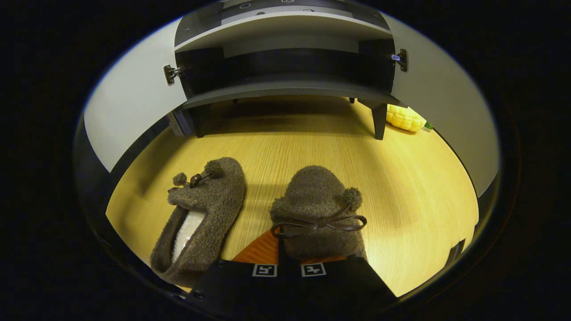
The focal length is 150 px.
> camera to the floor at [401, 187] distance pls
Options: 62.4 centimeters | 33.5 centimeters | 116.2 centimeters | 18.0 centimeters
18.0 centimeters
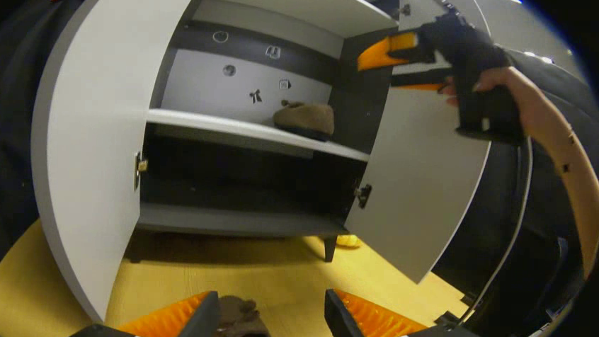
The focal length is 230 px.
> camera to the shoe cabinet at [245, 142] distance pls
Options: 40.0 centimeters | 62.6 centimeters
62.6 centimeters
